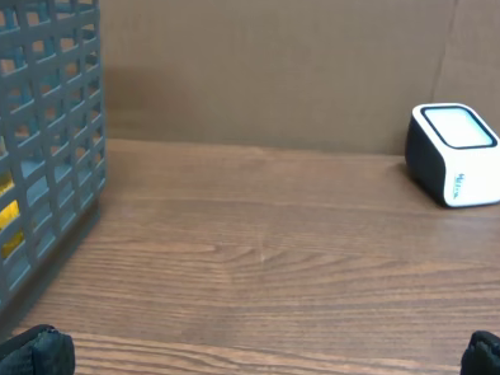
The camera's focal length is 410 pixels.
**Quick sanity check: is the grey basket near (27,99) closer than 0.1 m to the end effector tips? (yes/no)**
No.

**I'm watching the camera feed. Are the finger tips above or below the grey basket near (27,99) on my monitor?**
Below.

